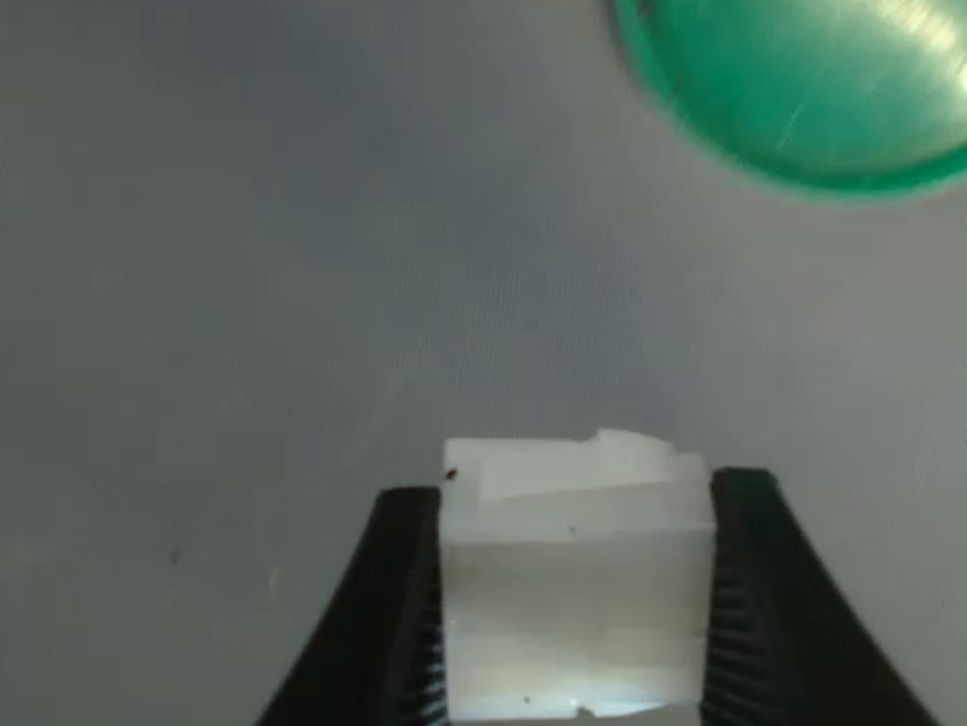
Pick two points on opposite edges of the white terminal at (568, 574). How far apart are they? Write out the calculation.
Actual size ≈ 2.4 cm
Opposite edges: (444, 580), (711, 569)
Size in the image = √((711 − 444)² + (580 − 569)²) = 267 px
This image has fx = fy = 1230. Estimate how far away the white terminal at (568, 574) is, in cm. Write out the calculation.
Distance = focal length × actual size ÷ size in the image = 1230 × 2.4 ÷ 267 = 11.1 cm
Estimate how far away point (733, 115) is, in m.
0.215
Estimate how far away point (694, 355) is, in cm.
23.7
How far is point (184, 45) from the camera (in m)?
0.206
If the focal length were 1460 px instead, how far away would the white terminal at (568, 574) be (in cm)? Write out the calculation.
Distance = focal length × actual size ÷ size in the image = 1460 × 2.4 ÷ 267 = 13.1 cm
